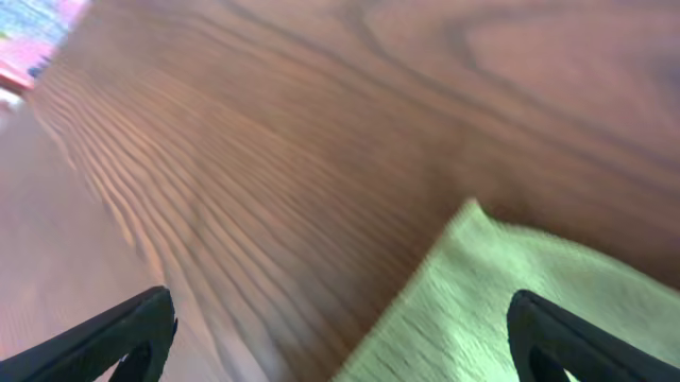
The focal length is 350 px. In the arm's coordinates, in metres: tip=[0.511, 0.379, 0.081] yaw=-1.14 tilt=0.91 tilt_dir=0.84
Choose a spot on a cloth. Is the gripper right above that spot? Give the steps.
Cloth: pixel (436, 340)
Spot straight below the gripper: (416, 322)
Gap right in the picture ≈ 0.009 m
Gap up in the picture ≈ -0.007 m
Picture right, in the arm's axes = (cos(yaw), sin(yaw)) = (cos(-1.14), sin(-1.14)) = (0.418, -0.909)
Picture up, in the arm's axes = (-sin(yaw), cos(yaw)) = (0.909, 0.418)
Move = gap right × picture right + gap up × picture up = 0.009 × (0.418, -0.909) + (-0.007) × (0.909, 0.418) = (-0.003, -0.011) m
Target = tip + move = (0.511, 0.379) + (-0.003, -0.011) = (0.508, 0.368) m
Length of the move = √((-0.003)² + (-0.011)²) = 0.011 m
Lined up (within 0.02 m)? 0.011 < 0.02, so yes
